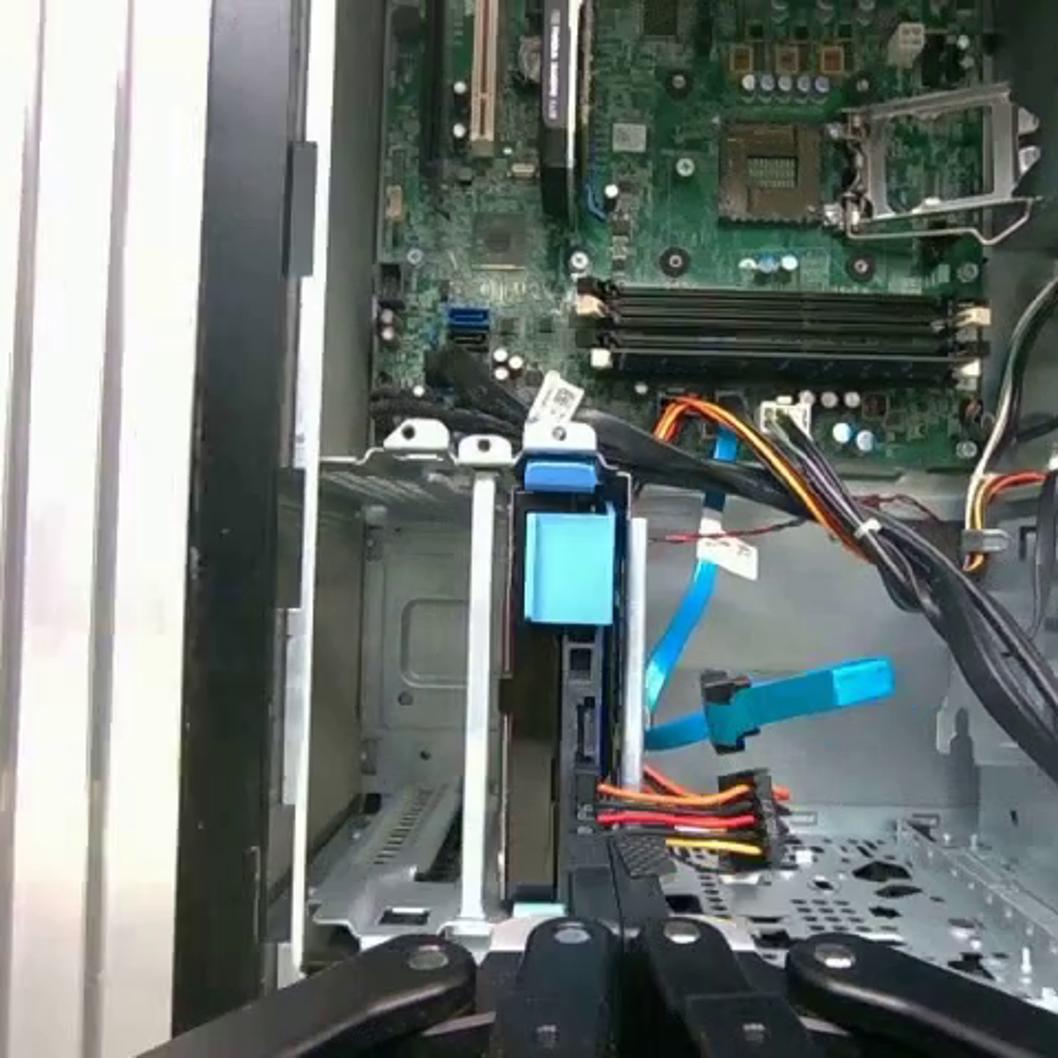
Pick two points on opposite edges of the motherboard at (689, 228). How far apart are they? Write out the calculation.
Actual size ≈ 23.0 cm
Opposite edges: (381, 219), (972, 238)
Size in pixels = √((972 - 381)² + (238 - 219)²) = 591 px
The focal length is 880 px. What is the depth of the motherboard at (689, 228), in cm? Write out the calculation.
Distance from the camera = focal length · actual size / size in pixels = 880 · 23.0 / 591 = 34.2 cm
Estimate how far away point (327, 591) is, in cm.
29.7
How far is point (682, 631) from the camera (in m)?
0.29
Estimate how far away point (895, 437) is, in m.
0.34
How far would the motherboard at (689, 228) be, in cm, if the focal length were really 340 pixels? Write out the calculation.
Distance from the camera = focal length · actual size / size in pixels = 340 · 23.0 / 591 = 13.2 cm
